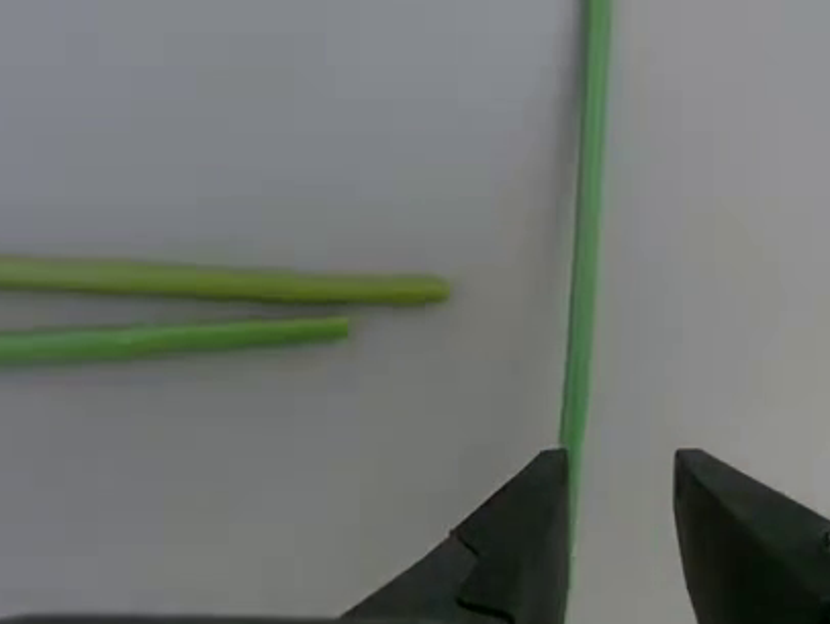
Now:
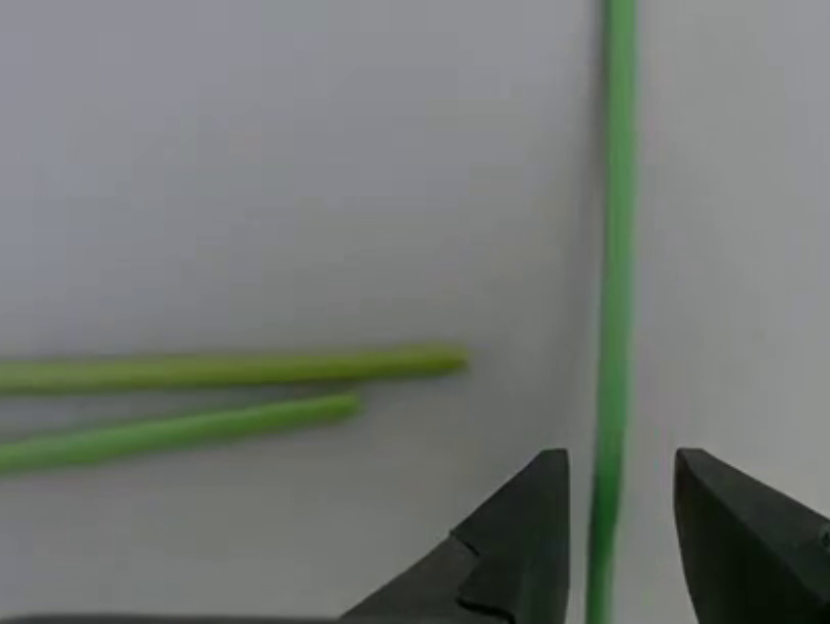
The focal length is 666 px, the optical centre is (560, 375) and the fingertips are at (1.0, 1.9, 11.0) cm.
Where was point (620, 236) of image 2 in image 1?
[589, 202]
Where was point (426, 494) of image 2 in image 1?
[404, 418]
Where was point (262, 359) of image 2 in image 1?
[262, 278]
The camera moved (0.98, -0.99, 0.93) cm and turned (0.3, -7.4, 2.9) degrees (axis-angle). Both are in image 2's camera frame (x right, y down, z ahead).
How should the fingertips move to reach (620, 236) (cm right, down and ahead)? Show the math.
Match in image 1: (589, 202)
Lens distortion: small
With the camera's turn undone = (589, 202) rotated by (-0.3, 7.4, -2.9) degrees = (667, 200)
Disparity in x = 667 - 620 = 47 px
Pixels from centre = 667 - 560 = 107 px
Depth = (focal length * move right - pixels from centre * move ahead) / disparity = (666 * 0.98 - 107 * 0.93) / 47 = (652.68 - 99.51) / 47 = 553.17 / 47 = 11.8 cm
Right of the camera = (x - centre x) * depth / focal length = (620 - 560) * 11.8 / 666 = 1.1 cm
Down from the camera = (y - centre y) * depth / focal length = (236 - 375) * 11.8 / 666 = -2.5 cm
Offset = (right, down, depth) - fingertips = (1.1, -2.5, 11.8) - (1.0, 1.9, 11.0) = (0.1, -4.4, 0.8) cm
Between the fingers? no
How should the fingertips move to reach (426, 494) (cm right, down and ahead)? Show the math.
Match in image 1: (404, 418)
Lens distortion: small
With the camera's turn undone = (404, 418) rotated by (-0.3, 7.4, -2.9) degrees = (495, 426)
Disparity in x = 495 - 426 = 69 px
Pixels from centre = 495 - 560 = -65 px
Depth = (focal length * move right - pixels from centre * move ahead) / disparity = (666 * 0.98 - (-65) * 0.93) / 69 = (652.68 - (-60.45)) / 69 = 713.13 / 69 = 10.3 cm
Right of the camera = (x - centre x) * depth / focal length = (426 - 560) * 10.3 / 666 = -2.1 cm
Down from the camera = (y - centre y) * depth / focal length = (494 - 375) * 10.3 / 666 = 1.8 cm
Offset = (right, down, depth) - fingertips = (-2.1, 1.8, 10.3) - (1.0, 1.9, 11.0) = (-3.1, -0.1, -0.7) cm
Between the fingers? maybe
